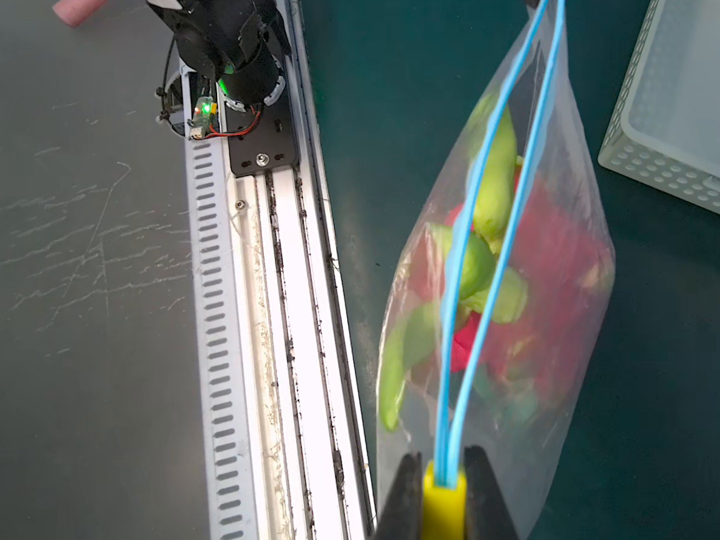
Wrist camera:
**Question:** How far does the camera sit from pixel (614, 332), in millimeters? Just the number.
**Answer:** 361

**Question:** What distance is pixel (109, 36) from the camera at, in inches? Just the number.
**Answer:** 20.8

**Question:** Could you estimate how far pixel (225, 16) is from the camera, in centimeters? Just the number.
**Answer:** 33.6

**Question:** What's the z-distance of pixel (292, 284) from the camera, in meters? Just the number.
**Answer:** 0.418

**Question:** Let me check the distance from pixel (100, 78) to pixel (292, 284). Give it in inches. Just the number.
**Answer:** 13.1

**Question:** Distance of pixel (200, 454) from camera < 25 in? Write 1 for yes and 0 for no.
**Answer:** 1

